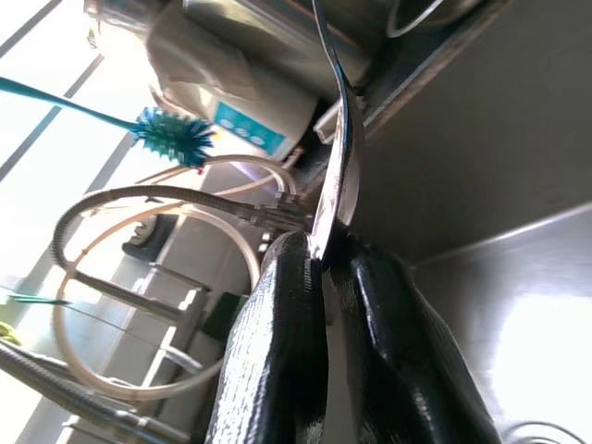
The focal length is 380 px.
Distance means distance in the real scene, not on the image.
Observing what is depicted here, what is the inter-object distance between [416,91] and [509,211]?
0.192 m

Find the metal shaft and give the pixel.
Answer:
(335,175)

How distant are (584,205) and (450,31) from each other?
0.234m

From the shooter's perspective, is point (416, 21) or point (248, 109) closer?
point (416, 21)

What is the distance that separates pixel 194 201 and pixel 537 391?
0.385 metres

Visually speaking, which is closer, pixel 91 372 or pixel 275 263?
pixel 275 263

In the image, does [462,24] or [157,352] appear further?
[157,352]

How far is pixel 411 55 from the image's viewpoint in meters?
0.332

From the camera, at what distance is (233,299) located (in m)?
0.503

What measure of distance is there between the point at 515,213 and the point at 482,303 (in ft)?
0.399

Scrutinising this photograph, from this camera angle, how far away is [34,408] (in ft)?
1.575

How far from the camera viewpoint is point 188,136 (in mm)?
406

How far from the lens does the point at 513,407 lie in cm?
36.6

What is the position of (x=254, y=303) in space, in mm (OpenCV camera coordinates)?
(-8, 15, 68)

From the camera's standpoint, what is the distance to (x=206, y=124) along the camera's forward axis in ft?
1.333

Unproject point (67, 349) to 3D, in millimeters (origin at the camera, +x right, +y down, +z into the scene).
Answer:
(-250, 137, 398)

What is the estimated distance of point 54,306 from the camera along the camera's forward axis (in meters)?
0.408

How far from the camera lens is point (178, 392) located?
40.0 centimetres
